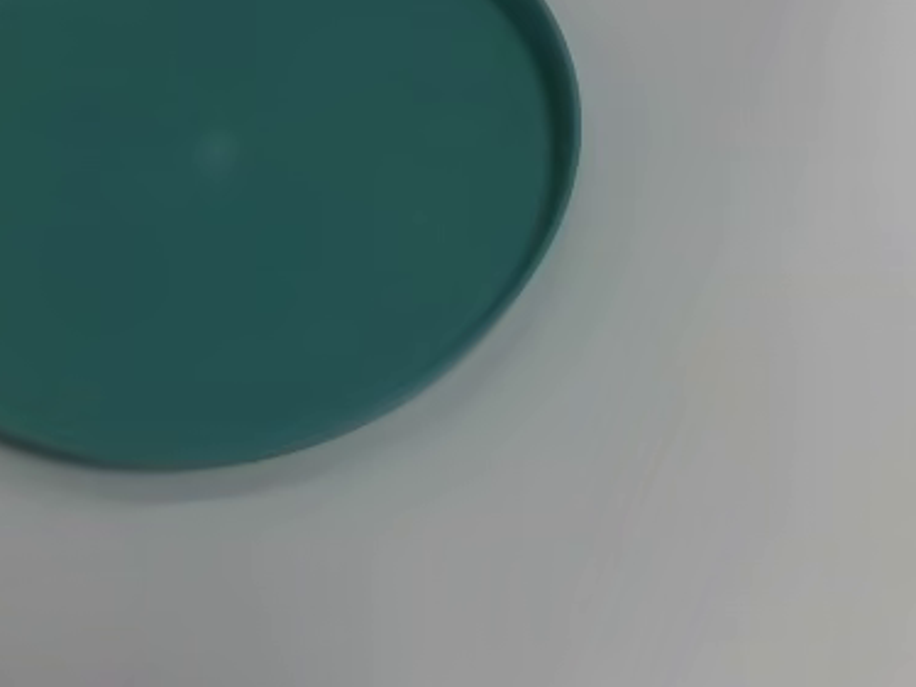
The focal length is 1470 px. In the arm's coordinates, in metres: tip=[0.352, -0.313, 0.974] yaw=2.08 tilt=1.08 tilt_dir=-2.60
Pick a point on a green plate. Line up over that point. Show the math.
Green plate: pixel (203, 160)
Where the gripper would land: below the picture
Gap right in the picture ~ -0.083 m
Gap up in the picture ~ 0.246 m
Picture right, in the arm's axes = (cos(yaw), sin(yaw)) = (cos(2.08), sin(2.08)) = (-0.487, 0.873)
Picture up, in the arm's axes = (-sin(yaw), cos(yaw)) = (-0.873, -0.487)
Move = gap right * picture right + gap up * picture up = -0.083 * (-0.487, 0.873) + 0.246 * (-0.873, -0.487) = (-0.174, -0.192) m
New position = tip + move = (0.352, -0.313) + (-0.174, -0.192) = (0.178, -0.505) m
Distance to move = sqrt((-0.174)**2 + (-0.192)**2) = 0.259 m
Lined up already (within 0.02 m)? 0.259 >= 0.02, so no
